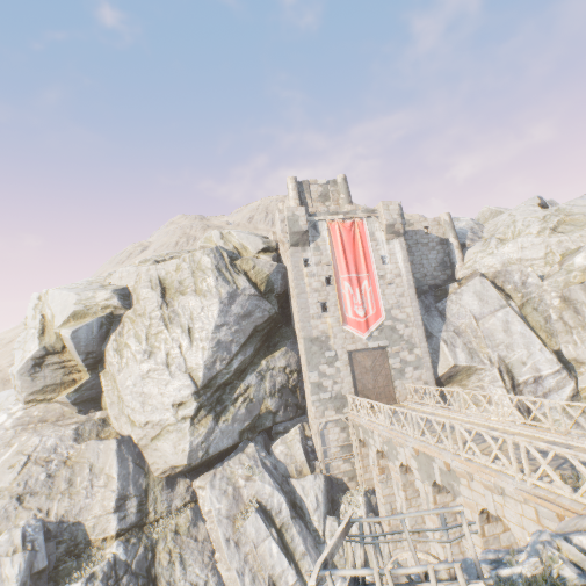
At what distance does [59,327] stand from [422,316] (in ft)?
87.9

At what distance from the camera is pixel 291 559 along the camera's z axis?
20.4 metres

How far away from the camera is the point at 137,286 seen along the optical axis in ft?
93.1

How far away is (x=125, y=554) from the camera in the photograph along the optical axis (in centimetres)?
1949

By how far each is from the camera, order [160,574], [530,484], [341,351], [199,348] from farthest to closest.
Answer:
[341,351]
[199,348]
[160,574]
[530,484]

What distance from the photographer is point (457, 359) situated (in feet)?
88.1

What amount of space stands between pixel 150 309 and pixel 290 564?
17.3 meters

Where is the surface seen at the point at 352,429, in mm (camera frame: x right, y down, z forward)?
(3920, 8901, 24875)

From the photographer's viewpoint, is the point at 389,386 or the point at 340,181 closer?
the point at 389,386

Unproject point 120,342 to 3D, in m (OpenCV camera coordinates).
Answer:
(-11.81, 3.35, 26.14)

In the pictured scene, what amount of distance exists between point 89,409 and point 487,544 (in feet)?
78.9

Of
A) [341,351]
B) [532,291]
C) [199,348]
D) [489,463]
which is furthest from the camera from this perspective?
[532,291]

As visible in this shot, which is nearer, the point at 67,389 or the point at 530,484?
the point at 530,484

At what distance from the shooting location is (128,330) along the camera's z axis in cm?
2645

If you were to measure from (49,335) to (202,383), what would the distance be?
12.9 meters

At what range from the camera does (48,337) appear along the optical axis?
27365mm

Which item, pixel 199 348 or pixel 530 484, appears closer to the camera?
pixel 530 484

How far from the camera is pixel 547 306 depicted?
2717 centimetres

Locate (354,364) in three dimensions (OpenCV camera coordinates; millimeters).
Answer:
(4318, 4944, 26094)

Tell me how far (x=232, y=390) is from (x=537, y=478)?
1816 cm

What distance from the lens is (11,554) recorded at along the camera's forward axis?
17986 mm

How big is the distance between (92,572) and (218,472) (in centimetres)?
701

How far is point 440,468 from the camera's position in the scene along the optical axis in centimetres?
1472
